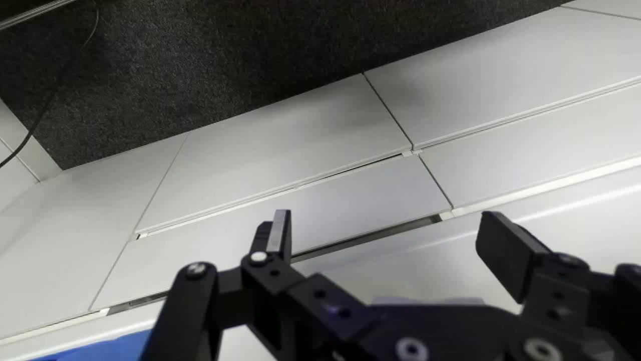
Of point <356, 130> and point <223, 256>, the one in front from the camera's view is point <223, 256>.
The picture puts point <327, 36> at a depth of 114.6 cm.
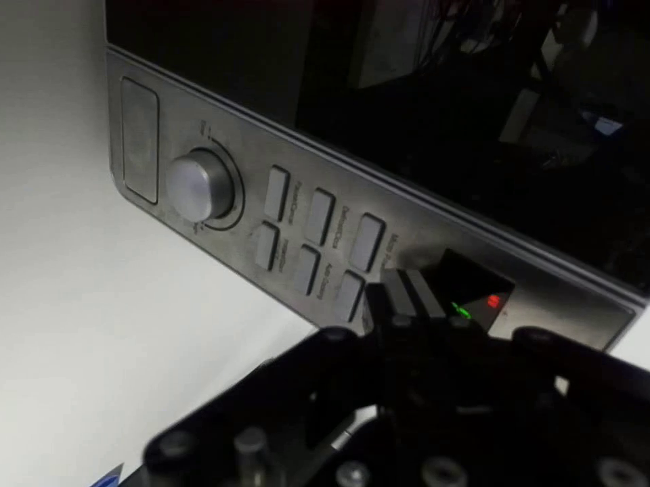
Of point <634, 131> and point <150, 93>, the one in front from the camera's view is point <634, 131>.
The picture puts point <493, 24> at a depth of 13.5 cm.
